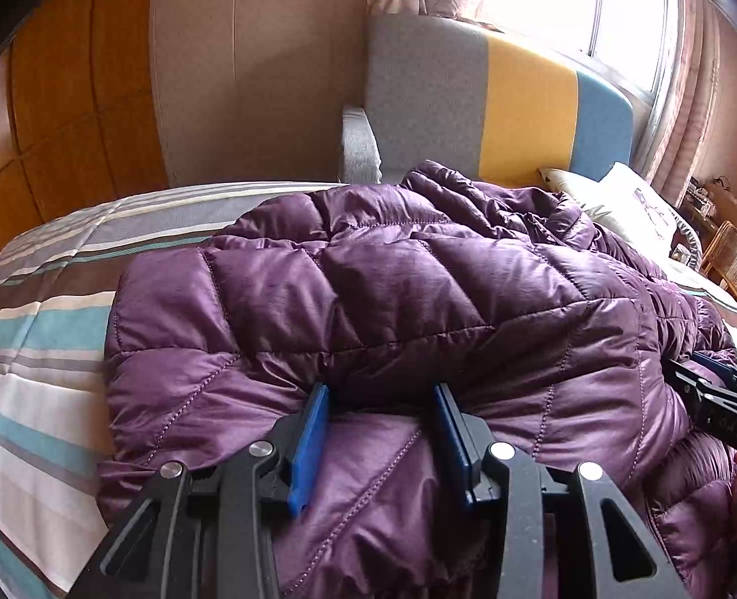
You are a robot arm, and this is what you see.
- Tell me the distance from the viewpoint to point [551, 98].
- Seen from the camera, point [551, 98] lies at a depth of 73.6 centimetres.
- distance from camera to point [566, 162]?
- Point [566, 162] is at a depth of 86.4 centimetres.
- Estimate how far from the lens point [494, 82] is.
- The depth of point [494, 82] is 72.2 centimetres.
- Tell me how far into the scene point [352, 332] sits, measured from the camera.
- The photo places point [352, 332] at a depth of 11.3 centimetres.
- Say whether point [178, 333] sits closer to the lens than point [267, 139] does. Answer yes or no.
- yes
